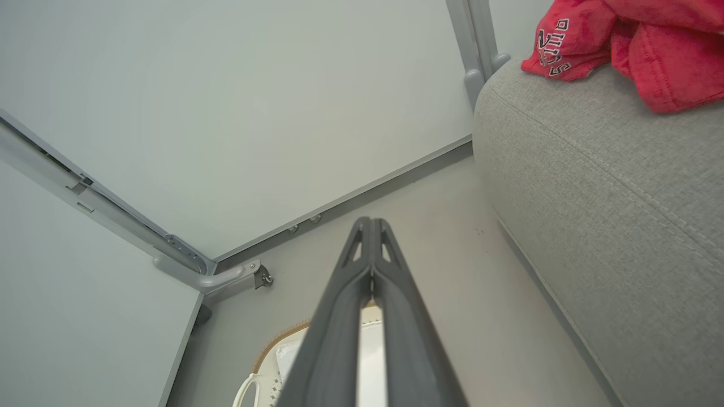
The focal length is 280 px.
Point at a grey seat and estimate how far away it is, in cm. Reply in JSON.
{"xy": [602, 170], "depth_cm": 22.4}
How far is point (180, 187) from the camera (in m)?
0.806
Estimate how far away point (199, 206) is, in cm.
85.6
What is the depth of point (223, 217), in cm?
89.5
